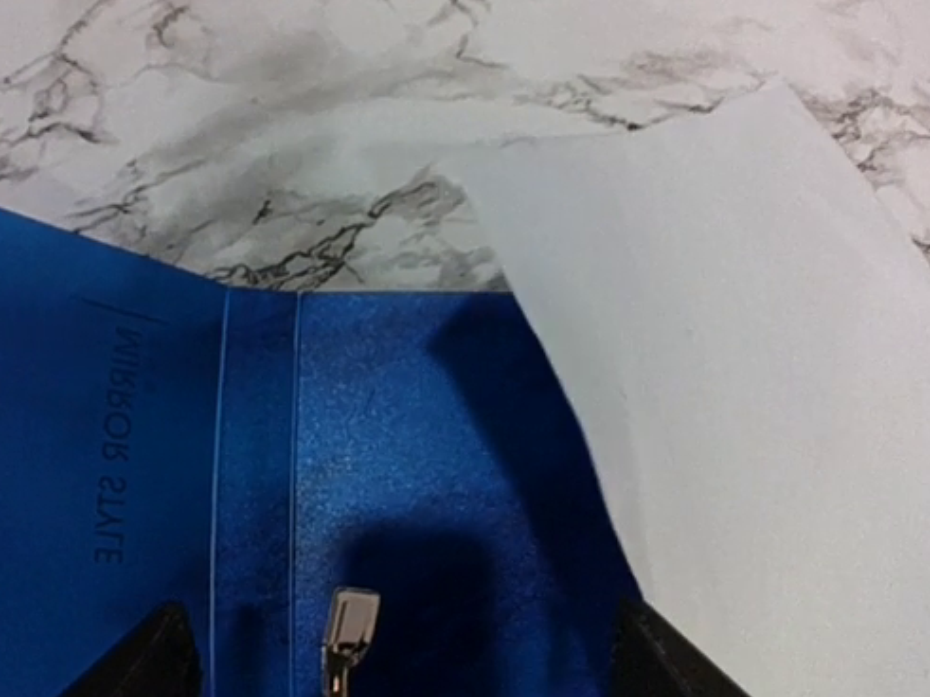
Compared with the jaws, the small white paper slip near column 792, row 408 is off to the right.
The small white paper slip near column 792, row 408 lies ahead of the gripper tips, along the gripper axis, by 7.9 cm.
